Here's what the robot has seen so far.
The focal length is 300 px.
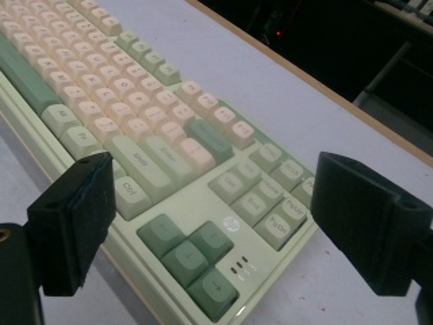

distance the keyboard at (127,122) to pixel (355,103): 1.634 m
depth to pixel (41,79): 0.194 m
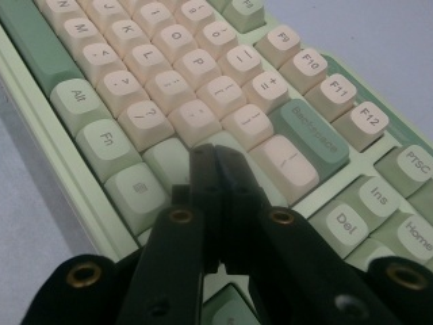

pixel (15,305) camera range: 0.097 m
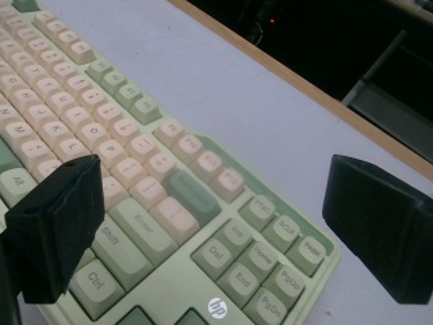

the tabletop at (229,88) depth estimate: 0.359 m
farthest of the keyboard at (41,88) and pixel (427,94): pixel (427,94)
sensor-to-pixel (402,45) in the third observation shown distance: 1.378 m
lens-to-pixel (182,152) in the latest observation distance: 0.202 m
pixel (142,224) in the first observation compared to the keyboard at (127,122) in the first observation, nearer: pixel (142,224) in the first observation
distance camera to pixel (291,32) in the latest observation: 1.777 m
